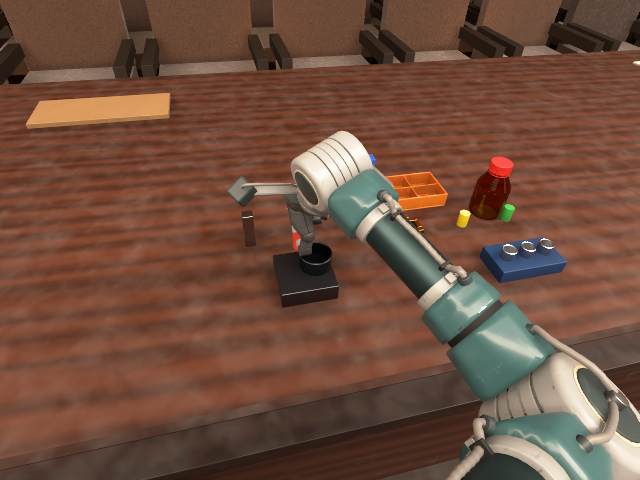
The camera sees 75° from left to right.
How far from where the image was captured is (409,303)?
27.20 inches

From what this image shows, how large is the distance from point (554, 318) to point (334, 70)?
1.145m

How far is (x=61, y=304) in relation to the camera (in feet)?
2.187

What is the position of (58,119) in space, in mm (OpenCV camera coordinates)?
(-701, -323, 1108)

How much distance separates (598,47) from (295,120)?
6.523ft

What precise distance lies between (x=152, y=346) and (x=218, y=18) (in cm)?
190.9

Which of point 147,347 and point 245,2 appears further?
point 245,2

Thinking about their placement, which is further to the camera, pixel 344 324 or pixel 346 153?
pixel 344 324

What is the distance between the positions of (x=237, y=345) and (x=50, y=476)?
0.262 meters

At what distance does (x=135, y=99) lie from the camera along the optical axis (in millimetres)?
1217

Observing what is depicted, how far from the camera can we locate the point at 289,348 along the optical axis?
2.030ft

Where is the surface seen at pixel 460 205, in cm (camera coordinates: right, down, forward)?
(30.6, -7.5, 90.1)

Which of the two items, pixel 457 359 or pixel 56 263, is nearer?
pixel 457 359

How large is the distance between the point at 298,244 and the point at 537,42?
2.640 m

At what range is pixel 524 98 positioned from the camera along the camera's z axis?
1.352m

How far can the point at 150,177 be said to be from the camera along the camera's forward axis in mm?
944

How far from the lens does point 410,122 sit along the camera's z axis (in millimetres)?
1195

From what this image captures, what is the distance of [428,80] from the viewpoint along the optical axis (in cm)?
144.4

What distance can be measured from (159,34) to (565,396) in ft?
7.436

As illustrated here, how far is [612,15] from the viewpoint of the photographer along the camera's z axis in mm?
2536

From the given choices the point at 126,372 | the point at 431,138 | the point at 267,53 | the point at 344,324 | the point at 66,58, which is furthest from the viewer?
the point at 267,53

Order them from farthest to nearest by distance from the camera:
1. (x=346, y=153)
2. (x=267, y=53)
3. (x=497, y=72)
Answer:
(x=267, y=53) > (x=497, y=72) > (x=346, y=153)

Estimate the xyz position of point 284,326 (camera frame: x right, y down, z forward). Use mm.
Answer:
(-56, 136, 648)
